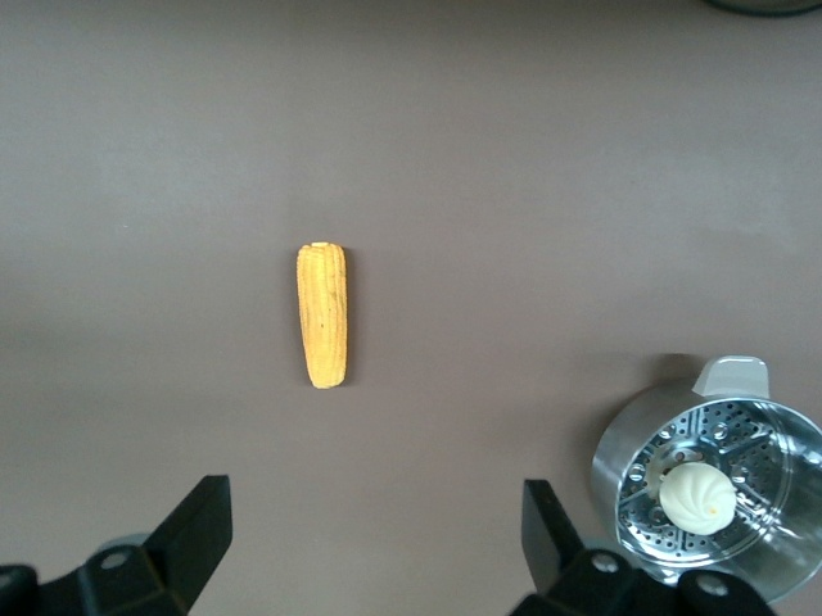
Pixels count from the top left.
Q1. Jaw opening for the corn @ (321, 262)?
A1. About 4.8 cm.

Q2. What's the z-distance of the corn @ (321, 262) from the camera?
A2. About 50.8 cm.

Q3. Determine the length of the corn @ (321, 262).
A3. About 15.5 cm.

